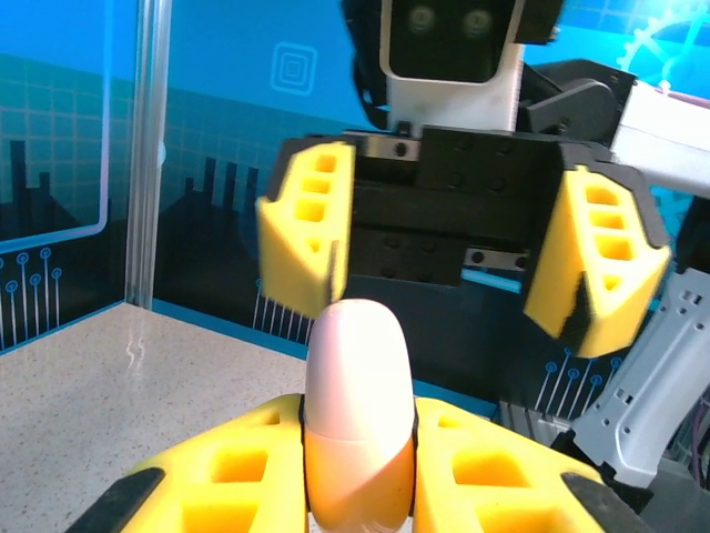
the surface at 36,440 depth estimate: 48.2 cm.
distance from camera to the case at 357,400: 7.2 cm.
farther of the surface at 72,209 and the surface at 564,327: The surface at 72,209.
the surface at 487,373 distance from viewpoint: 74.9 cm.
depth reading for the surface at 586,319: 11.2 cm.
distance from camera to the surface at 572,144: 15.5 cm.
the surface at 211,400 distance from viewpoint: 60.6 cm.
